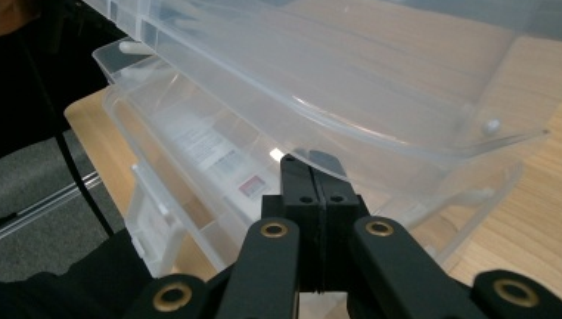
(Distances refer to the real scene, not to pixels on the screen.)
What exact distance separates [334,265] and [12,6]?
486 mm

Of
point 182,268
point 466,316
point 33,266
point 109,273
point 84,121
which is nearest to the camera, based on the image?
point 466,316

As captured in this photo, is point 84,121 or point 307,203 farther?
point 84,121

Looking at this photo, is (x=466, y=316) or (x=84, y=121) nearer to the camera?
(x=466, y=316)

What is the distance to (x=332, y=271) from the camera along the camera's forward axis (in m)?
0.081

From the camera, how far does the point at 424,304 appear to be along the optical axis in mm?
50

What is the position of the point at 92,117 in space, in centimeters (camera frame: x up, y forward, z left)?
(6.3, 47.8, 28.4)

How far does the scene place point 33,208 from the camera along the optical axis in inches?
51.67

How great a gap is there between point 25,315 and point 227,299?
0.351 m

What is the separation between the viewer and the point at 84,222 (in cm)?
123.1

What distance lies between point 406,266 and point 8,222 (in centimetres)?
166.7

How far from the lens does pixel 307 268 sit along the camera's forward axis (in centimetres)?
8.2

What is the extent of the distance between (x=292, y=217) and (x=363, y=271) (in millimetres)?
22

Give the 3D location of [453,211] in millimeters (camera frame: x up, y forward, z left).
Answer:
(-44, 271, -146)

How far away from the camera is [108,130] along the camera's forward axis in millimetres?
447

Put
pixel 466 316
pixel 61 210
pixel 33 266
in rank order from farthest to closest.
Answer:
pixel 61 210 > pixel 33 266 > pixel 466 316

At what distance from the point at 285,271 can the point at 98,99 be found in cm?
55.3

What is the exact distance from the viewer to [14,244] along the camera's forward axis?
3.944 ft

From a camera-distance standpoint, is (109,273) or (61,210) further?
(61,210)

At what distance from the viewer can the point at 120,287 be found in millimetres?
358

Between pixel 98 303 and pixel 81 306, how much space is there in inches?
0.57

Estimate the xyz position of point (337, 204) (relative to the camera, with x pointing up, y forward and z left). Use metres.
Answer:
(-0.011, 0.080, -0.014)

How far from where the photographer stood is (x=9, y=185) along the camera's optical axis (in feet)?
4.724
